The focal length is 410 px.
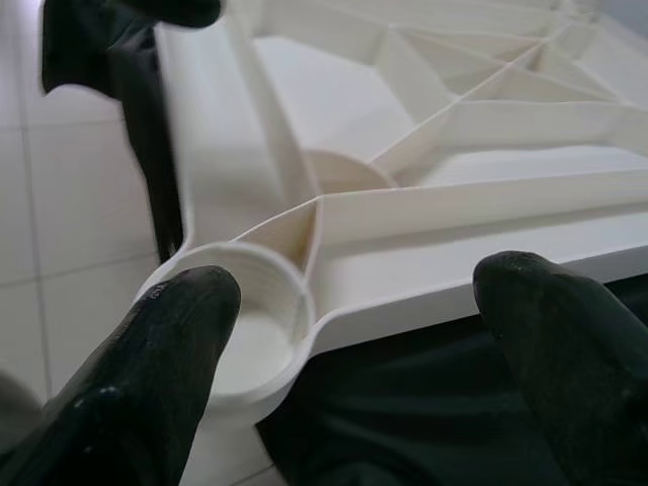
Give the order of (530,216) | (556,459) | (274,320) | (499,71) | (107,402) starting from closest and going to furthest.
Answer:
1. (107,402)
2. (556,459)
3. (274,320)
4. (530,216)
5. (499,71)

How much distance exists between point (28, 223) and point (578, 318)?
1.07 m

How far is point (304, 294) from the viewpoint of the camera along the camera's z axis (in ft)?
0.47

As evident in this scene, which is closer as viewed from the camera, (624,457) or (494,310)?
(624,457)

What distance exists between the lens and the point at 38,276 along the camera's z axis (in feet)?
2.75

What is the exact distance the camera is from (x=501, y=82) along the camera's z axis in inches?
12.91

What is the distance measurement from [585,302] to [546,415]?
0.02 m

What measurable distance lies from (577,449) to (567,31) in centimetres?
53.2

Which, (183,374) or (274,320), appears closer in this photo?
(183,374)

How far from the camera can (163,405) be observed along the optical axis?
0.208ft

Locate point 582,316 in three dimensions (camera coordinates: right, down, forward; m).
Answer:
(0.042, 0.013, 0.066)

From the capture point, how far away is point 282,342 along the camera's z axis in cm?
14.1

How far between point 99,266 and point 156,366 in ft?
3.06

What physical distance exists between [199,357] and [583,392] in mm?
66

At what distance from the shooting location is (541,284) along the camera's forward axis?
7.6 cm

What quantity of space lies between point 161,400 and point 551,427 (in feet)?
0.22

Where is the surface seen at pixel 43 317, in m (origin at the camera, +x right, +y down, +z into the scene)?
(-0.564, 0.159, 0.806)

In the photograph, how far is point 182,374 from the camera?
7.1 centimetres

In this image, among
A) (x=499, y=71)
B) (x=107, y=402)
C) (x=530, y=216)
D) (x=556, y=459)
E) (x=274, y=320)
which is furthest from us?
(x=499, y=71)

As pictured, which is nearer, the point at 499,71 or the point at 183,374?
the point at 183,374

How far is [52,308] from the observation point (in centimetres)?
81.7

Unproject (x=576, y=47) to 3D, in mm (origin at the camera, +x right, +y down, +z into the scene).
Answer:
(283, -216, 459)

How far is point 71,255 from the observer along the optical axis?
0.87m
